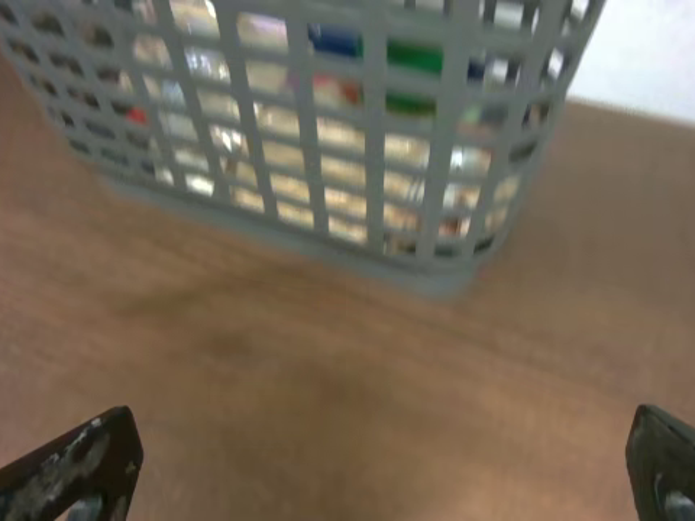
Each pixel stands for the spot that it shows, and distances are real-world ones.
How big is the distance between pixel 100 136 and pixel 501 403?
318 millimetres

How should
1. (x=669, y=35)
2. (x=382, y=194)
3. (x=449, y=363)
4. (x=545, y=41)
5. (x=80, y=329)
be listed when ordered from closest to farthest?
(x=545, y=41) < (x=382, y=194) < (x=449, y=363) < (x=80, y=329) < (x=669, y=35)

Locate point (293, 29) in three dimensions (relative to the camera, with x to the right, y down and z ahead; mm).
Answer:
(-23, -99, 204)

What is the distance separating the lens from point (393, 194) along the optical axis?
25.3 centimetres

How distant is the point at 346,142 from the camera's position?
0.807 feet

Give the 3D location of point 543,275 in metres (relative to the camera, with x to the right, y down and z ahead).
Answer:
(0.144, 0.011, 0.333)

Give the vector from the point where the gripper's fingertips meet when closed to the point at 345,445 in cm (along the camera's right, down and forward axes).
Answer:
(-0.9, 6.2, 15.2)

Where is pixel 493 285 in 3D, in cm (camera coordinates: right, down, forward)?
(10.4, 1.8, 32.6)

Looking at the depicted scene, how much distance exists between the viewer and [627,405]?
0.844ft

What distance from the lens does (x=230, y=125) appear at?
271 millimetres

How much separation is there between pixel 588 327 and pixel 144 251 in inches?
12.48

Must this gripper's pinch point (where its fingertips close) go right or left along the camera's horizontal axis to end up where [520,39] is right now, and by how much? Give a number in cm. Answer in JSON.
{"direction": "right", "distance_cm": 5.6}

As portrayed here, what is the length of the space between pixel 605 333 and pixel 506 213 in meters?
0.11

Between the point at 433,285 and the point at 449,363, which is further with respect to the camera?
the point at 433,285

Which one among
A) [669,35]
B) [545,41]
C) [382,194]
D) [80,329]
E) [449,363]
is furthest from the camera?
[669,35]

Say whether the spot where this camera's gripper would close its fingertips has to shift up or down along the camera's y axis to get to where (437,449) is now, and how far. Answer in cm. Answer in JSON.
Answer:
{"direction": "down", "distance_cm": 6.5}

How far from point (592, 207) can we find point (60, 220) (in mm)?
436

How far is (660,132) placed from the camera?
0.49 meters

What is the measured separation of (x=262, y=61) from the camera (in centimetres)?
22.6

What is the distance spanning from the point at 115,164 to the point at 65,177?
0.09 m

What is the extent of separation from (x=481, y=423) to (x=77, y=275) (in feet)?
0.93

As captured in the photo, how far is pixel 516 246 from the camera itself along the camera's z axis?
1.171 ft

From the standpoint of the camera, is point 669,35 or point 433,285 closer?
point 433,285

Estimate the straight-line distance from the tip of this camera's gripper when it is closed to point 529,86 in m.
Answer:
0.15

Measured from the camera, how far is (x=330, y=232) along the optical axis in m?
0.31

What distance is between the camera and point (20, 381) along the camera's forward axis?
0.917 ft

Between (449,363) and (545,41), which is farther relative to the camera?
(449,363)
